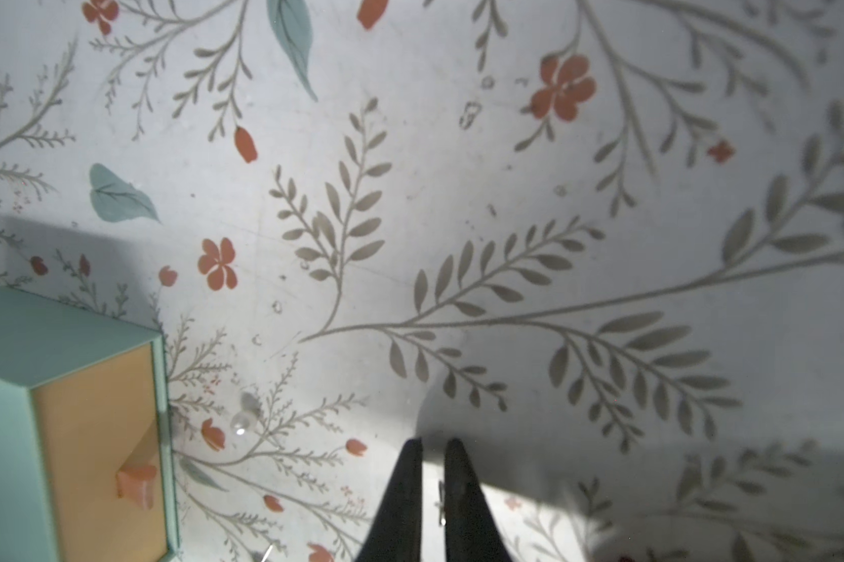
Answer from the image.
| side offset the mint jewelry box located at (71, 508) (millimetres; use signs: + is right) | -110 |
